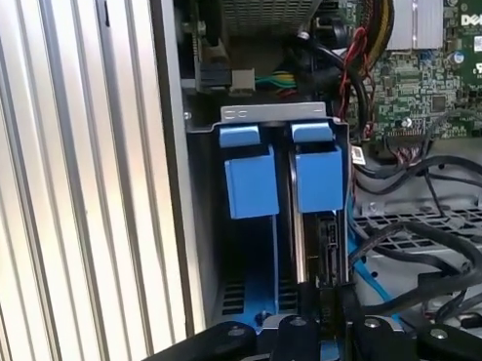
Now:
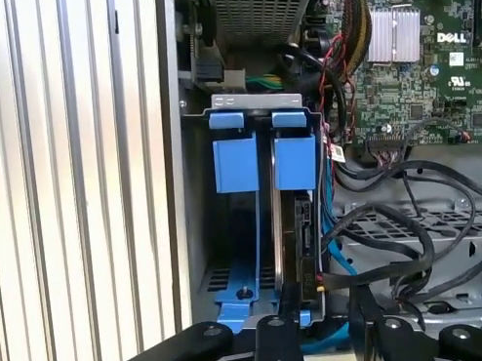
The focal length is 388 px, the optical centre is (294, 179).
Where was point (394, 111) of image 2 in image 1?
[414, 104]
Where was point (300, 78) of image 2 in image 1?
[314, 74]
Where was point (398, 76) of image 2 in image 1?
[419, 65]
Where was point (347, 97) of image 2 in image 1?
[366, 92]
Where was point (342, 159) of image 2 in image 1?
[362, 161]
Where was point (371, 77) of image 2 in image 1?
[389, 67]
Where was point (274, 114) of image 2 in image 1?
[294, 127]
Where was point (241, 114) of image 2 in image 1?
[256, 128]
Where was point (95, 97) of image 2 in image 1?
[88, 98]
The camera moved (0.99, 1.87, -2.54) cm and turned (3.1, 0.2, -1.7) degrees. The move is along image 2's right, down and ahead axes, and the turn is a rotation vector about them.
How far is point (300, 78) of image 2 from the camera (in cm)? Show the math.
Same point in image 1: (314, 74)
Lens distortion: small
With the camera's turn undone = (314, 74) rotated by (-3.1, -0.2, 1.7) degrees = (315, 97)
Disparity in y = 97 − 78 = 19 px
Pixels from centre = 97 − 179 = -82 px
Depth = (focal length × move down − pixels from centre × move ahead) / disparity = (388 × 1.87 − (-82) × (-2.54)) / 19 = (725.56 − 208.28) / 19 = 517.28 / 19 = 27.2 cm
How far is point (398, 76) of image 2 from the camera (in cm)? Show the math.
Same point in image 1: (419, 65)
Lens distortion: small
With the camera's turn undone = (419, 65) rotated by (-3.1, -0.2, 1.7) degrees = (419, 91)
Disparity in x = 419 − 398 = 21 px
Pixels from centre = 419 − 294 = 125 px
Depth = (focal length × move right − pixels from centre × move ahead) / disparity = (388 × 0.99 − 125 × (-2.54)) / 21 = (384.12 − (-317.5)) / 21 = 701.62 / 21 = 33.4 cm
